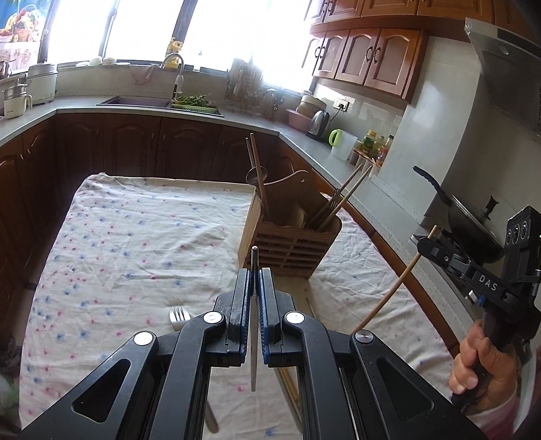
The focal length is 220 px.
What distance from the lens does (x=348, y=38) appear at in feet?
3.487

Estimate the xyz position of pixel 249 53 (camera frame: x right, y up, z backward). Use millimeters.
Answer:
(-146, 1444, -1561)

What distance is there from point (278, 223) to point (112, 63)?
1.871 metres

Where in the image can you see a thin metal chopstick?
[253,306]

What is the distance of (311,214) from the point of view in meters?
0.409

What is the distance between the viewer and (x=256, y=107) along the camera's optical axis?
1.570 metres

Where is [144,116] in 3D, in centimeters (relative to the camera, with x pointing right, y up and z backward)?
(-68.9, 57.4, -101.0)

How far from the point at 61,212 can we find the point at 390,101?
2.286 meters

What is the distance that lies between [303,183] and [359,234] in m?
0.364

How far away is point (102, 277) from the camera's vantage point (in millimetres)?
269

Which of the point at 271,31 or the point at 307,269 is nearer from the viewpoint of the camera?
the point at 307,269

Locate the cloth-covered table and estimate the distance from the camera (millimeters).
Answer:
(135,233), 371 millimeters

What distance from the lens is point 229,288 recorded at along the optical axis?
35.3 cm

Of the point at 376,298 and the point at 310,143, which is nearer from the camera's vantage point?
the point at 376,298

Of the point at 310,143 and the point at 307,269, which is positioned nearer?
the point at 307,269

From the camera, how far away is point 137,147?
1.099m

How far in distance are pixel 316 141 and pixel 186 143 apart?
86.7 cm

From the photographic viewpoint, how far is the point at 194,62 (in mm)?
1424

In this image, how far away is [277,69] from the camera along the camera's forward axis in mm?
1719
